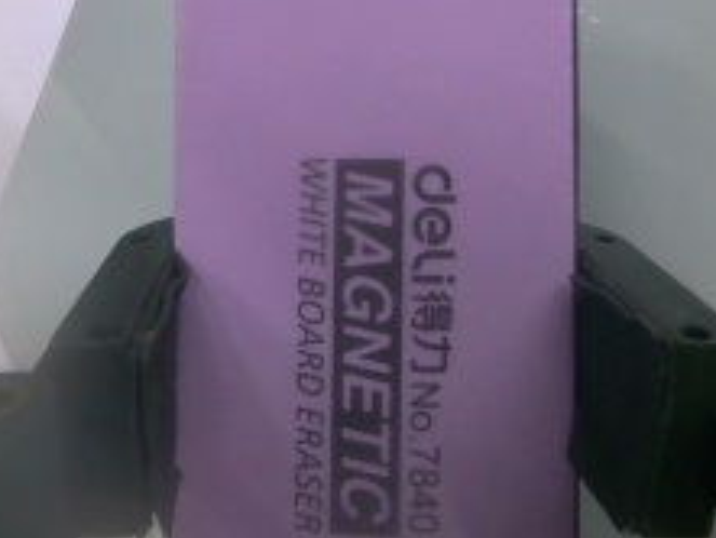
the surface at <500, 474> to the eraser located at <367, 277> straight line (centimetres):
3
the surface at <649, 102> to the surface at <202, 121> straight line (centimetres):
8
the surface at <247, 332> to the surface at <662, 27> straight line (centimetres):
9
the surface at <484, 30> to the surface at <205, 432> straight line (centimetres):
6
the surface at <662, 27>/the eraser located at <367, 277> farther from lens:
surface at <662, 27>
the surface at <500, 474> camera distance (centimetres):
9
